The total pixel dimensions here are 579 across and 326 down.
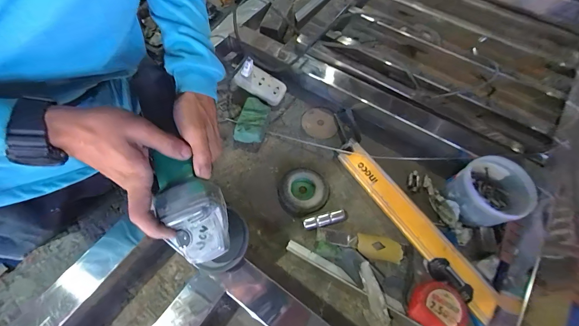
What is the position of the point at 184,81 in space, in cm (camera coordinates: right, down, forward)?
(-12.9, -10.0, 32.7)

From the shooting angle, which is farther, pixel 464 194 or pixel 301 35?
pixel 301 35

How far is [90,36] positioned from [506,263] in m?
0.654

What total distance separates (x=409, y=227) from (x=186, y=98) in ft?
1.358

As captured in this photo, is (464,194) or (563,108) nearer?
(464,194)

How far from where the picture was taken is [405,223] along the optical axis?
475mm

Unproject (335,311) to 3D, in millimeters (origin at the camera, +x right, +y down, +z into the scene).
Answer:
(75, 241, 434)

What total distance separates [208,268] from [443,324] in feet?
1.155

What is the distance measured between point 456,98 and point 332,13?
15.85 inches

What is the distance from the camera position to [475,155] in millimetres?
507

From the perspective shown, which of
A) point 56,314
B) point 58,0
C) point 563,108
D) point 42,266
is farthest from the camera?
point 563,108

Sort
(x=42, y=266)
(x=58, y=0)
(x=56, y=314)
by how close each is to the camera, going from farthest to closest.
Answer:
1. (x=42, y=266)
2. (x=56, y=314)
3. (x=58, y=0)

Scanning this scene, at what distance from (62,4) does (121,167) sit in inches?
5.78

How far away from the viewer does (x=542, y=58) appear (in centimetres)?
71.9

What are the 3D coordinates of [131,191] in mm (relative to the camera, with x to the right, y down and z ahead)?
(-162, 29, 272)

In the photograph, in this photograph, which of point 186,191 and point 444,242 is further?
point 444,242

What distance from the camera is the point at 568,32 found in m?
0.769

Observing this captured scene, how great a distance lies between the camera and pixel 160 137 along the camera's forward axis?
0.284 metres

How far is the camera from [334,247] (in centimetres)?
47.3

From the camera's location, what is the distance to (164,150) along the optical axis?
0.292 meters

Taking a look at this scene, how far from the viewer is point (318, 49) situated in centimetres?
62.7

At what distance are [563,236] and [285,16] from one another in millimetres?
771

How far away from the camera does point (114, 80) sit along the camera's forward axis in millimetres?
386
